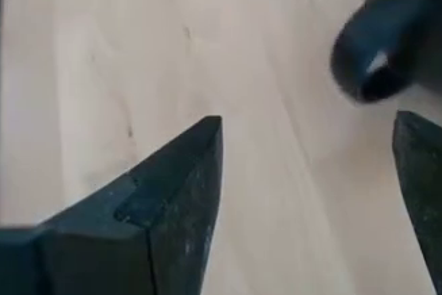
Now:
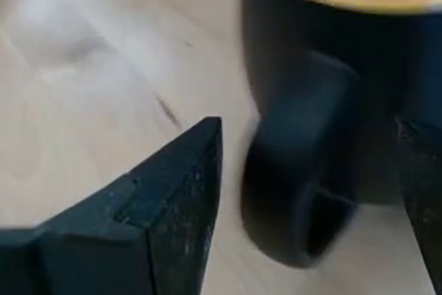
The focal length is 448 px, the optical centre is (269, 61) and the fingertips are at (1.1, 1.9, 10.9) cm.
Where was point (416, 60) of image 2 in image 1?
out of view
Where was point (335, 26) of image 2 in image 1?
out of view
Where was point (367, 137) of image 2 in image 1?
[426, 48]
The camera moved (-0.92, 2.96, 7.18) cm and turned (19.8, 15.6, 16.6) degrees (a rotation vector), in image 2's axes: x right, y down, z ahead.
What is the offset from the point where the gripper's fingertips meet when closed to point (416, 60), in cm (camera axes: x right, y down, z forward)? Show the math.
Match in image 1: out of view, so can't triangulate
Depth ~ 11.4 cm
Right of the camera = (x - centre x) * depth / focal length = (416 - 269) * 11.4 / 448 = 3.7 cm
Down from the camera = (y - centre y) * depth / focal length = (60 - 61) * 11.4 / 448 = 0.0 cm
From the fingertips = (right, down, depth) - fingertips = (3.7, 0.0, 11.4) - (1.1, 1.9, 10.9) = (2.6, -1.9, 0.5) cm
Between the fingers? maybe
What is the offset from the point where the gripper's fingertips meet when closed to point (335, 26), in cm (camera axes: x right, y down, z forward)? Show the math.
Match in image 1: out of view, so can't triangulate
Depth ~ 11.5 cm
Right of the camera = (x - centre x) * depth / focal length = (335 - 269) * 11.5 / 448 = 1.7 cm
Down from the camera = (y - centre y) * depth / focal length = (26 - 61) * 11.5 / 448 = -0.9 cm
From the fingertips = (right, down, depth) - fingertips = (1.7, -0.9, 11.5) - (1.1, 1.9, 10.9) = (0.6, -2.8, 0.6) cm
Between the fingers? no
